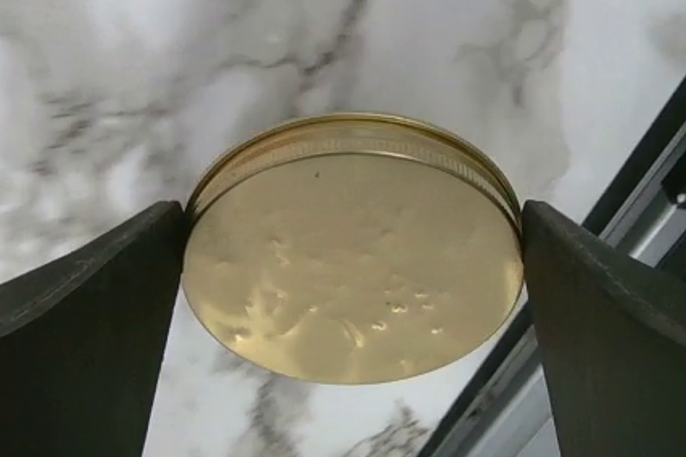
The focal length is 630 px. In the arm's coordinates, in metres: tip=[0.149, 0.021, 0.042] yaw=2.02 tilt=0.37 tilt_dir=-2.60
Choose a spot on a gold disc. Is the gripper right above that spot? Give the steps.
Gold disc: at (348, 288)
Where the gripper would land: (357, 215)
Offset right in the picture ≈ -0.002 m
Offset up in the picture ≈ -0.013 m
Picture right, in the arm's axes = (cos(yaw), sin(yaw)) = (cos(2.02), sin(2.02)) = (-0.434, 0.901)
Picture up, in the arm's axes = (-sin(yaw), cos(yaw)) = (-0.901, -0.434)
Move = offset right × picture right + offset up × picture up = -0.002 × (-0.434, 0.901) + (-0.013) × (-0.901, -0.434) = (0.013, 0.004) m
Goal = tip + move = (0.149, 0.021) + (0.013, 0.004) = (0.162, 0.025) m
Length of the move = √(0.013² + 0.004²) = 0.014 m
Lined up (within 0.02 m)? 0.014 < 0.02, so yes
